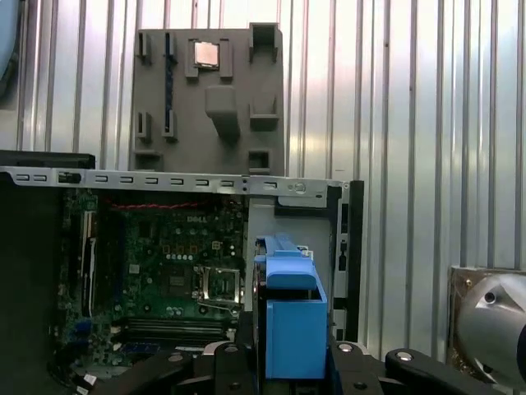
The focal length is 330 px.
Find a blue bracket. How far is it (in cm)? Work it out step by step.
Location: (297, 321)
Opposite edges: (266, 309), (326, 303)
Apparent span = √((326 - 266)² + (309 - 303)²) = 60 px
Actual span ≈ 2.1 cm
Depth = focal length · actual span / apparent span = 330 · 2.1 / 60 = 11.6 cm
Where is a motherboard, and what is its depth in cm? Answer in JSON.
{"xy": [152, 271], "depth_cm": 43.6}
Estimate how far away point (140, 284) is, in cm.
43.6
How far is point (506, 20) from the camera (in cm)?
47.8
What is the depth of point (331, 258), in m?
0.30
